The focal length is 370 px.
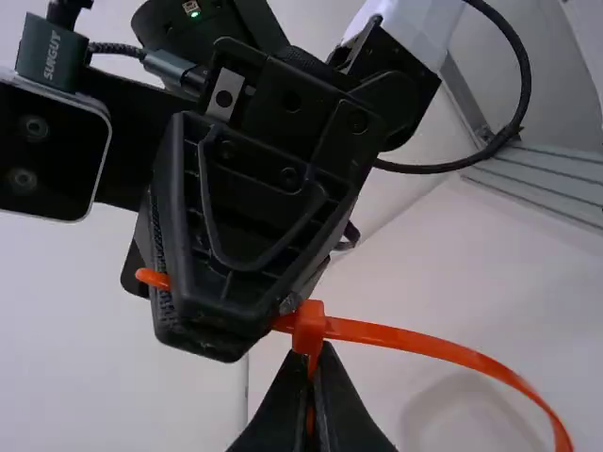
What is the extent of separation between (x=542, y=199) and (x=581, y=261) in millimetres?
147

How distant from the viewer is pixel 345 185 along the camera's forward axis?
12.3cm

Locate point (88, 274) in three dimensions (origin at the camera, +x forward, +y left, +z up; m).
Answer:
(0.640, 0.389, -0.079)

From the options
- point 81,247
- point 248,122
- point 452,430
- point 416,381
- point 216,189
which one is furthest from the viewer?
point 81,247

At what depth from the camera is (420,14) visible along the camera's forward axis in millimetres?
224

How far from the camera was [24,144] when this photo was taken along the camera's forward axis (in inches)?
4.75

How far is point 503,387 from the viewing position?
0.44 meters

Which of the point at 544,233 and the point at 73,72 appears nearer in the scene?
the point at 73,72

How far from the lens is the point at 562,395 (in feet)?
1.32

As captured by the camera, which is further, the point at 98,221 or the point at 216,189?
the point at 98,221

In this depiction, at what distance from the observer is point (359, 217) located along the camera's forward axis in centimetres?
95.4

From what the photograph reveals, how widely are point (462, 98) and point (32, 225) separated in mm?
889

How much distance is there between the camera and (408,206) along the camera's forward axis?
0.96m

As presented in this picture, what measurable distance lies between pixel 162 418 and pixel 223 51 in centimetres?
59.3

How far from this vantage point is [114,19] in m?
0.74

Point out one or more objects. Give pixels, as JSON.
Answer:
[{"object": "cable tie", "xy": [397, 337]}]

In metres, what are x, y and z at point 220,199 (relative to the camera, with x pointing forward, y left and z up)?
(0.114, 0.027, 0.009)

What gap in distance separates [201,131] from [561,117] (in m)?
0.88
